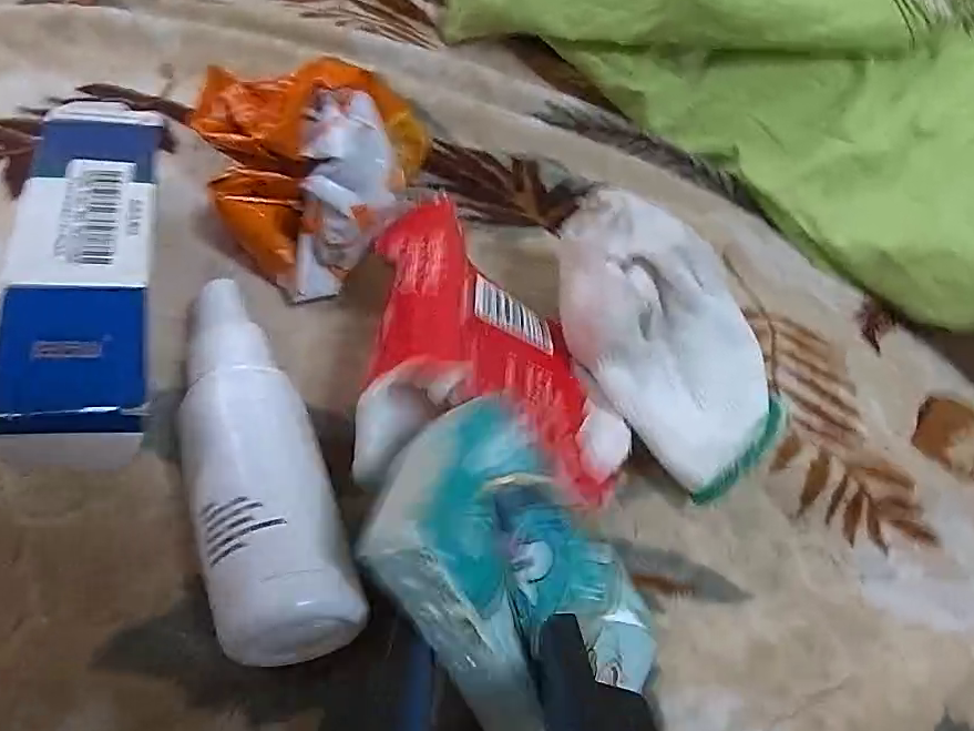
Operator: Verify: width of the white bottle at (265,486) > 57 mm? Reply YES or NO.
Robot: NO
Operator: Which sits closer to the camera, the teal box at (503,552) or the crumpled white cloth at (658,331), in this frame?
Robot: teal box
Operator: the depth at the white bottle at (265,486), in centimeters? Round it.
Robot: 13
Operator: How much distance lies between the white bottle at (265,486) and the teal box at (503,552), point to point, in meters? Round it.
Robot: 0.05
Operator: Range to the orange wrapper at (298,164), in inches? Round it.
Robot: 7
